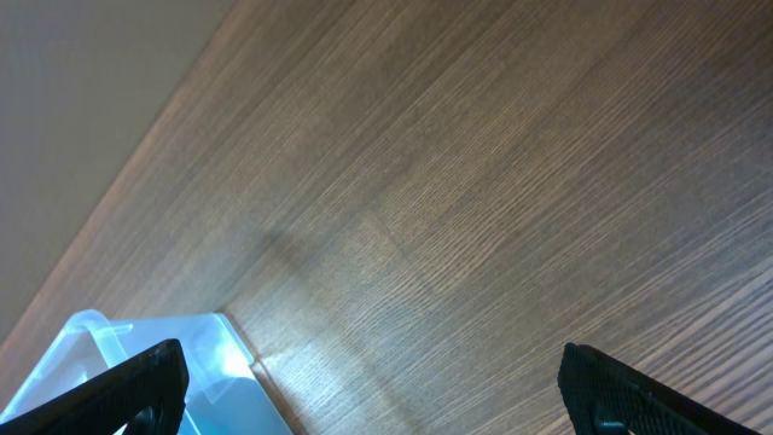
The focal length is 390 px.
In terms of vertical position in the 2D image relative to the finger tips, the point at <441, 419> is further down.
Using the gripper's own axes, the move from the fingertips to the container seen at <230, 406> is 13.5 cm to the left, 22.1 cm down and 16.7 cm forward.
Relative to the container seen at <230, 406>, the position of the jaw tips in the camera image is higher.
